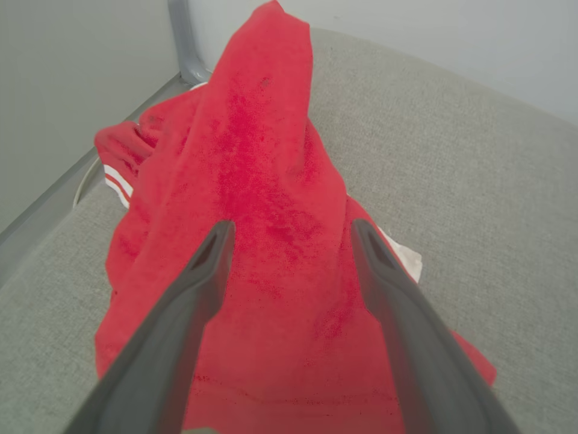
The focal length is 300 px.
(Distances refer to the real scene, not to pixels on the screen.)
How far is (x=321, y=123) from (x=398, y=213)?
10.7 centimetres

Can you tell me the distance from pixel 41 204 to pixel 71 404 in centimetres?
49.0

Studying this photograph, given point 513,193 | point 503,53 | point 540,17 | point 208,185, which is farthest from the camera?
point 503,53

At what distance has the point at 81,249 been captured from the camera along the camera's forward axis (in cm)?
20.4

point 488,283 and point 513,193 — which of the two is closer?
point 488,283

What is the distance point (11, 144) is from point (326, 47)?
466 millimetres

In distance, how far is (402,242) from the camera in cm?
20.3

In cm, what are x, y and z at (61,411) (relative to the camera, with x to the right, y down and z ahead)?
(-12.4, 10.6, 16.2)

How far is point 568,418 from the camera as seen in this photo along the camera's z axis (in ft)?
0.511

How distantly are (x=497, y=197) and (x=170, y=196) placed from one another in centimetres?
23.9

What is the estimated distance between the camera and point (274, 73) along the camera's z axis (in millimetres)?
173

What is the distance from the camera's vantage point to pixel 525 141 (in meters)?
0.268

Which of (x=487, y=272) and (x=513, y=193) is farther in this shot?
(x=513, y=193)

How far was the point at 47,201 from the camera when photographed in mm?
527

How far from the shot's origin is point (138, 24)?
1.695ft

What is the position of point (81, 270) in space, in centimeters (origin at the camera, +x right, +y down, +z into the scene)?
(-13.6, 3.5, 19.7)

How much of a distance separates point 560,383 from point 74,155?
697 mm

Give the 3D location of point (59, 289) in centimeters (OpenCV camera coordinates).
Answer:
(-14.7, 4.7, 19.3)

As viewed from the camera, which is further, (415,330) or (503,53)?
(503,53)

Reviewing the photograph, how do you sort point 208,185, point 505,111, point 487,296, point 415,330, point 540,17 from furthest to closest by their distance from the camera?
1. point 540,17
2. point 505,111
3. point 487,296
4. point 208,185
5. point 415,330

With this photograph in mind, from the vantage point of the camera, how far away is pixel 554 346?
173 millimetres

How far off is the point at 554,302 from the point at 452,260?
0.237ft

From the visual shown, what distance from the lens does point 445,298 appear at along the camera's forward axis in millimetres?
185
